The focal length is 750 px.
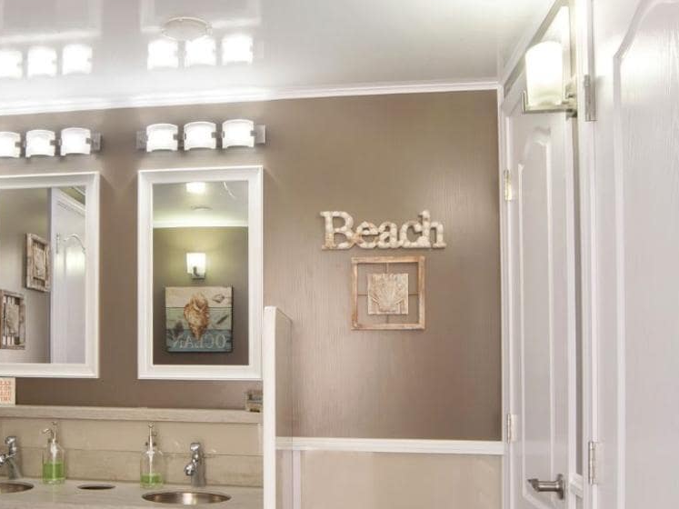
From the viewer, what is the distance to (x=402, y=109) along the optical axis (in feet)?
9.67

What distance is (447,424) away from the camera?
9.01ft

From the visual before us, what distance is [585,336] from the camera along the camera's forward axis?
5.94 feet

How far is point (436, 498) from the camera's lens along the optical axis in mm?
2695

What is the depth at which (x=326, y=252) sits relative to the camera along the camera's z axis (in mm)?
2863

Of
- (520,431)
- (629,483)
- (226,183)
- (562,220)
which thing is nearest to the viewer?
(629,483)

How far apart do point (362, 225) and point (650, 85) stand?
1457 mm

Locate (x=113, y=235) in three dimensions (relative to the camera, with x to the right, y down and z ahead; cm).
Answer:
(-90, -7, 287)

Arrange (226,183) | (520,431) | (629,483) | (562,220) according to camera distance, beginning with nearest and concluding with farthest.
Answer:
(629,483)
(562,220)
(520,431)
(226,183)

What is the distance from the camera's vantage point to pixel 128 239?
9.41 ft

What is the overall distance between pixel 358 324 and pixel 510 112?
87 cm

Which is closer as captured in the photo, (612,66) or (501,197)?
(612,66)

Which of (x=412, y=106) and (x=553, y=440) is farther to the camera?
(x=412, y=106)

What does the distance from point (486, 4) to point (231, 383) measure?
1.49m

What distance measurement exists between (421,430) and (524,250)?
2.45ft

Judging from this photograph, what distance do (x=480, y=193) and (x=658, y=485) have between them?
1.61 metres

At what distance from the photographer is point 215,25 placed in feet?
7.83

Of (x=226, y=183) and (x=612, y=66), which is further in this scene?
(x=226, y=183)

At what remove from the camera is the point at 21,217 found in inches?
114

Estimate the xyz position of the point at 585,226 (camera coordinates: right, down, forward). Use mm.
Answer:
(521, -44, 1814)

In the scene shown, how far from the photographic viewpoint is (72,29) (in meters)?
2.36

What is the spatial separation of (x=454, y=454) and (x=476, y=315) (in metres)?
0.50

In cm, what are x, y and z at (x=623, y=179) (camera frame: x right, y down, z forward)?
(52, -13, 160)
